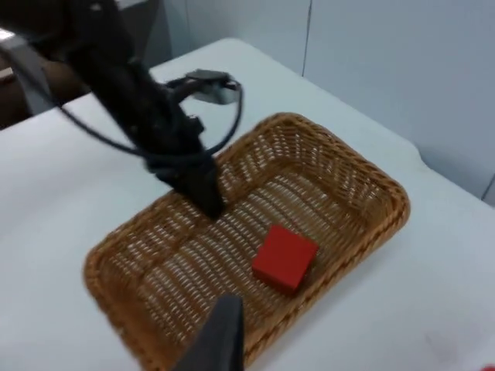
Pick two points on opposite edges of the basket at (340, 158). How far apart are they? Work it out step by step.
Real size ~ 35.2 cm
Edge pixels: (122, 341), (367, 160)
Size in pixels = sqrt((367 - 122)**2 + (341 - 160)**2) = 305 px
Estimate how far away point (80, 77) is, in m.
0.41
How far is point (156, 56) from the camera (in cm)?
134.0
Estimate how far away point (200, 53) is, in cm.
101.9
